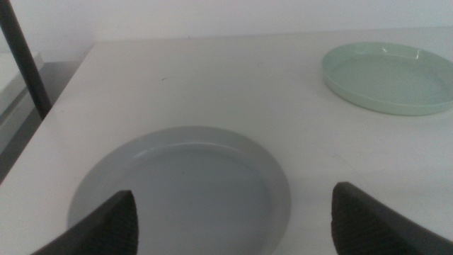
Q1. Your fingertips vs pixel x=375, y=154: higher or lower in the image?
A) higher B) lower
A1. B

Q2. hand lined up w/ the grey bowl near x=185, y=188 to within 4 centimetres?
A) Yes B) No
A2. B

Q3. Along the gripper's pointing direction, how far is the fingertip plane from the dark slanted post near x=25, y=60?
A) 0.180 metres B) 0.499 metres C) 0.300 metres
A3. C

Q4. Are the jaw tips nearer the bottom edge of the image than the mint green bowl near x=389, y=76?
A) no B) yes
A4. B

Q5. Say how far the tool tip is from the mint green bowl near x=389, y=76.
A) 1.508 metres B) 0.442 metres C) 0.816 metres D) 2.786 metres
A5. B

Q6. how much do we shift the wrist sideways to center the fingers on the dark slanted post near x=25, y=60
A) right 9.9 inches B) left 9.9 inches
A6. B

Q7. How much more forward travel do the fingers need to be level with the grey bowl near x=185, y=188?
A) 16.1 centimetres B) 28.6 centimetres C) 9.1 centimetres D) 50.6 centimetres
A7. A

